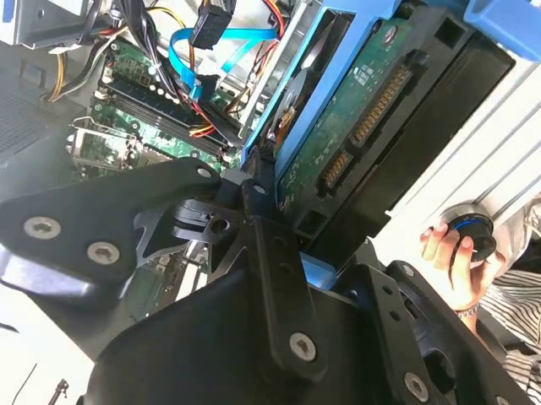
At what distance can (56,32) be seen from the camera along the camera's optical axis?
24.0cm

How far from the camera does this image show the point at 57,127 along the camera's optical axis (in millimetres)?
336

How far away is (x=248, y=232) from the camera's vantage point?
0.310ft

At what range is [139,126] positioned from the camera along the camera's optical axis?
0.385m

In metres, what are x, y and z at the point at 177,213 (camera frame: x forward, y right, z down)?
(0.100, -0.027, 0.004)

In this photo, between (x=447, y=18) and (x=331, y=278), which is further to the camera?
(x=331, y=278)

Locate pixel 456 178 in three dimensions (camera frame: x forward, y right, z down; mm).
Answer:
(428, 242, -29)

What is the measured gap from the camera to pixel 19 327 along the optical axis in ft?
0.211

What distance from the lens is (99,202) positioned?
0.077 meters

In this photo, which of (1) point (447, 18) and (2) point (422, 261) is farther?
(2) point (422, 261)

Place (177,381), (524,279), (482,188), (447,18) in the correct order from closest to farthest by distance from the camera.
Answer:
(177,381) < (447,18) < (482,188) < (524,279)

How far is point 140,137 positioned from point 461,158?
390 mm

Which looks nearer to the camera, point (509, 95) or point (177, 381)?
point (177, 381)

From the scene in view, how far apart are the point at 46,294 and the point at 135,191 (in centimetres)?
3.3

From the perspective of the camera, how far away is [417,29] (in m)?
0.086

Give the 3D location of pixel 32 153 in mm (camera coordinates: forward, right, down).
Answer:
(307, -219, -45)

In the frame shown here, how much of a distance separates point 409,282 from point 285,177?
0.059m

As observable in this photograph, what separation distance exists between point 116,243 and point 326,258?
7.1 cm

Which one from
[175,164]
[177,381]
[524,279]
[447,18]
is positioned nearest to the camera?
[177,381]

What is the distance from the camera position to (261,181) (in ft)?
0.411

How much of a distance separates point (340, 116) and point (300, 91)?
4.9 centimetres

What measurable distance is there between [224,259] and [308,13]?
17.1cm

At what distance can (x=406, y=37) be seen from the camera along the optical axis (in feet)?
0.292
